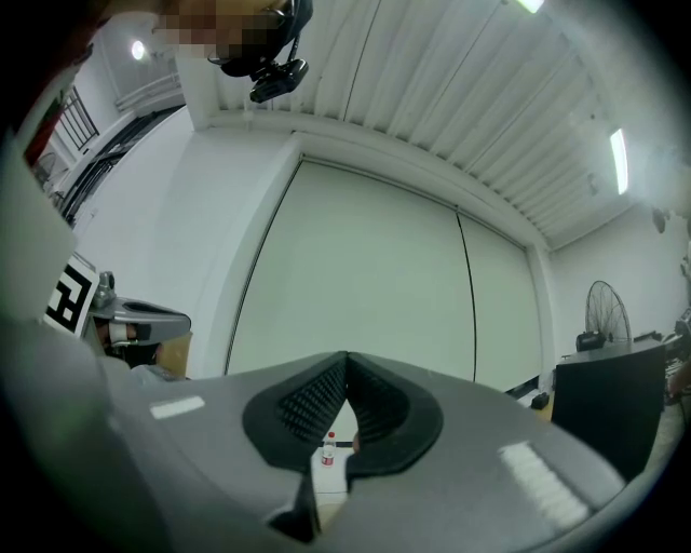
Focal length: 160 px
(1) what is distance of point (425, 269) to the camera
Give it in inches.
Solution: 46.7 in.
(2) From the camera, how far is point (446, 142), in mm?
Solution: 1232 mm.
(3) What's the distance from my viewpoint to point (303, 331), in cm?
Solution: 86.0 cm.
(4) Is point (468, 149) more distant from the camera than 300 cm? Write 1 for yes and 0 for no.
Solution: 0
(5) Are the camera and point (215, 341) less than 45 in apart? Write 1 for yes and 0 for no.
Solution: 1
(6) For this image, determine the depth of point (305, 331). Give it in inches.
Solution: 33.9 in.
